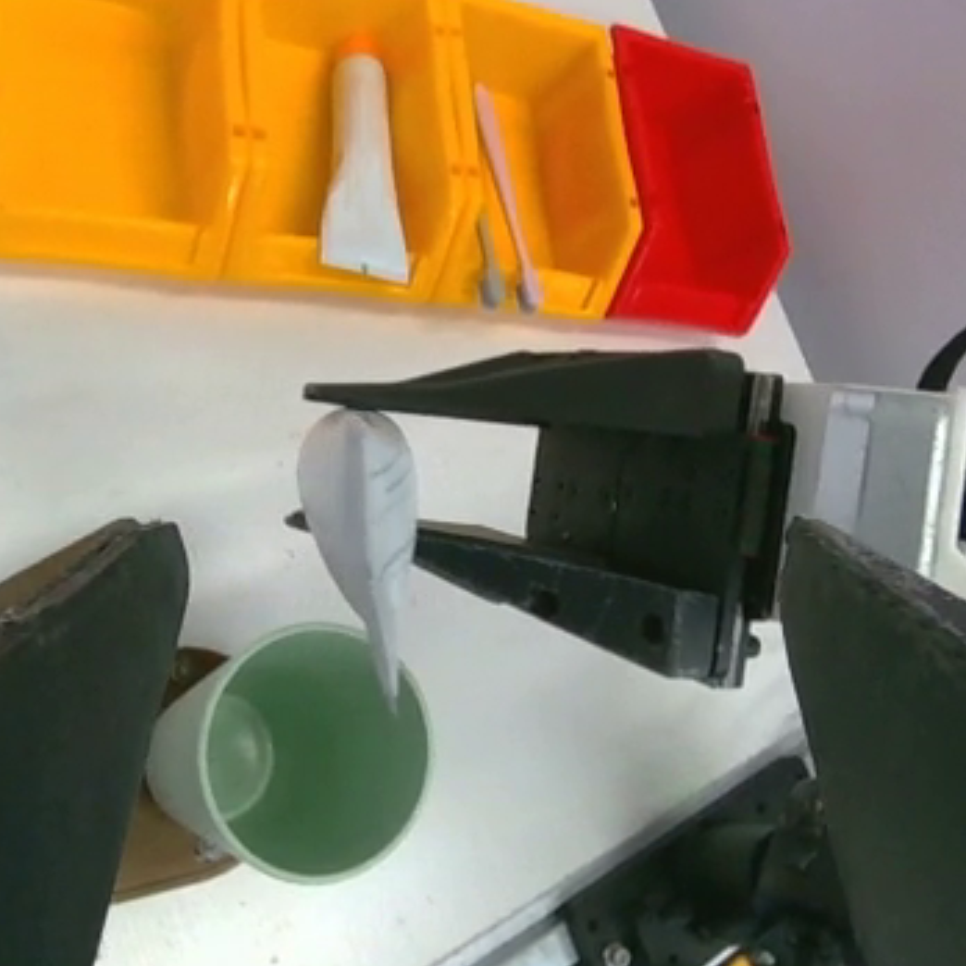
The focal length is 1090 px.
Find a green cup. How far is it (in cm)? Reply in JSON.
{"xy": [284, 761], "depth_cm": 48.1}
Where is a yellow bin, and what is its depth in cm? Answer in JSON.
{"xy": [112, 126], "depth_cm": 56.9}
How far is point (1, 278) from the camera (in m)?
0.521
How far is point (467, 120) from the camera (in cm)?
59.7
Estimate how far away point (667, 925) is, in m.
0.594
